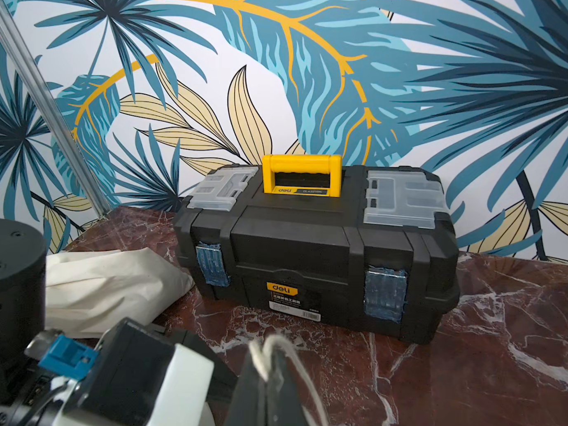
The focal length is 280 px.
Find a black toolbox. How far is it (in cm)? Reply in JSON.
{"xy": [351, 259], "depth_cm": 34.7}
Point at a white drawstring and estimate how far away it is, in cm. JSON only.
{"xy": [260, 354], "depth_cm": 8.8}
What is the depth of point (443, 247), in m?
0.316
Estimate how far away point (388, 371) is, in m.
0.383
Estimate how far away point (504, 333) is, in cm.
40.0
